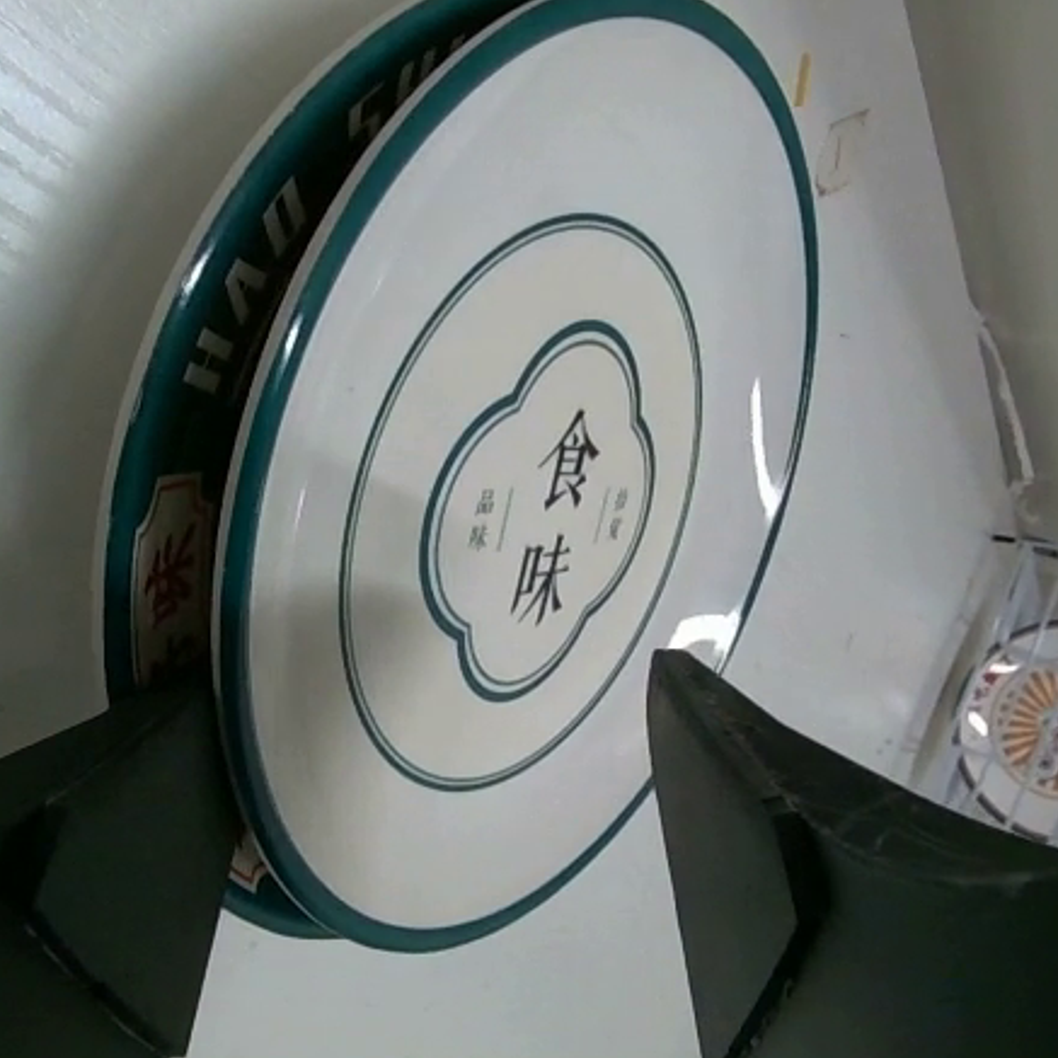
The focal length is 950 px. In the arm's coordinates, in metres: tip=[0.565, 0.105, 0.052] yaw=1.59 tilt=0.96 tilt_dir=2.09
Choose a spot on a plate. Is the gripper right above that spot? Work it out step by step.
Plate: pixel (514, 461)
Going straight down, the gripper lands at: (373, 633)
Error right in the image: about 0.040 m
Error up in the image: about 0.018 m
Image right, in the arm's axes = (cos(yaw), sin(yaw)) = (cos(1.59), sin(1.59)) = (-0.019, 1.000)
Image up, in the arm's axes = (-sin(yaw), cos(yaw)) = (-1.000, -0.019)
Move = error right * image right + error up * image up = 0.040 * (-0.019, 1.000) + 0.018 * (-1.000, -0.019) = (-0.019, 0.040) m
New position = tip + move = (0.565, 0.105) + (-0.019, 0.040) = (0.546, 0.145) m
Length of the move = sqrt((-0.019)^2 + 0.040^2) = 0.044 m
Lined up (within 0.02 m)? 0.044 >= 0.02, so no
